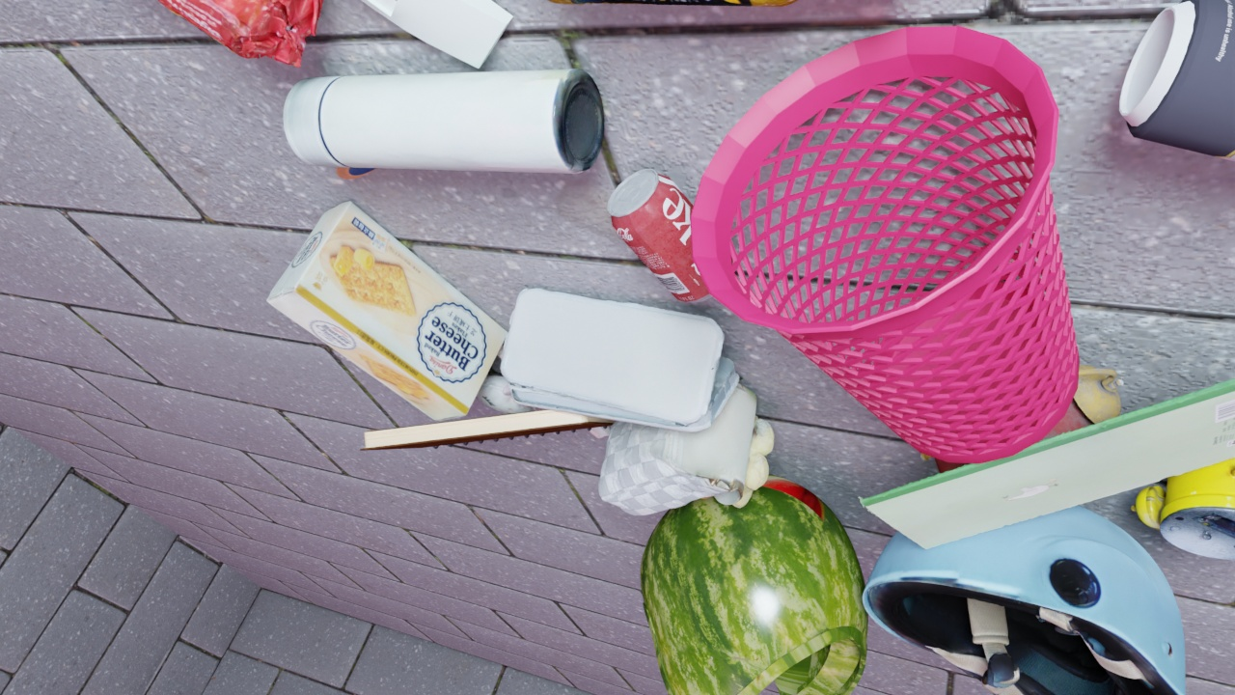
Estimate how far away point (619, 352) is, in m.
0.721
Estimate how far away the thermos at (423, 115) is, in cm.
61.0
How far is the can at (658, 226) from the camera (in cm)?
63.7
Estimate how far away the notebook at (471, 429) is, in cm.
90.3
